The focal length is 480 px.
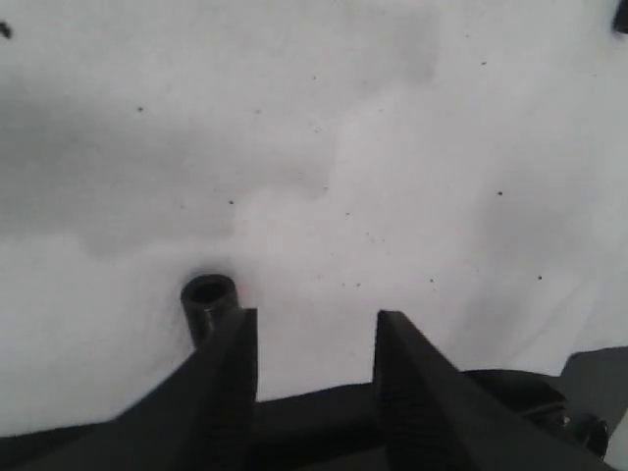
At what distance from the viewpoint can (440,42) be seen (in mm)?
173

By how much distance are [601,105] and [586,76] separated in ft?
0.09

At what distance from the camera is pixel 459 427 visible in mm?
70

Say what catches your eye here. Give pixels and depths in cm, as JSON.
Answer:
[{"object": "black sleeve", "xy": [208, 299], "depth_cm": 15.5}]

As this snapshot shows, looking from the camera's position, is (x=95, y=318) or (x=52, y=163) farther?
(x=95, y=318)

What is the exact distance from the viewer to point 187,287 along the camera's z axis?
0.16 meters

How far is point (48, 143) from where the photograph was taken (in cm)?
11.8

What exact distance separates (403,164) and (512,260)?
119 mm

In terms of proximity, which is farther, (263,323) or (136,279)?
(263,323)

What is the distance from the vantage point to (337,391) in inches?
9.19

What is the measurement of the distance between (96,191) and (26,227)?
1.9 cm

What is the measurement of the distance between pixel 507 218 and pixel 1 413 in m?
0.23

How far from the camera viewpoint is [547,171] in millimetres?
250

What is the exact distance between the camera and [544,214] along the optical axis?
26.7cm

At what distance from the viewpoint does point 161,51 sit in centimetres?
12.4

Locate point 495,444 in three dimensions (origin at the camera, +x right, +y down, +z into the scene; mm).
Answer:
(24, 31, 66)

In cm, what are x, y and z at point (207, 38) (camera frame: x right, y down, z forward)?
(-2.8, -4.6, 12.9)

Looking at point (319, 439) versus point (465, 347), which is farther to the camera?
point (465, 347)
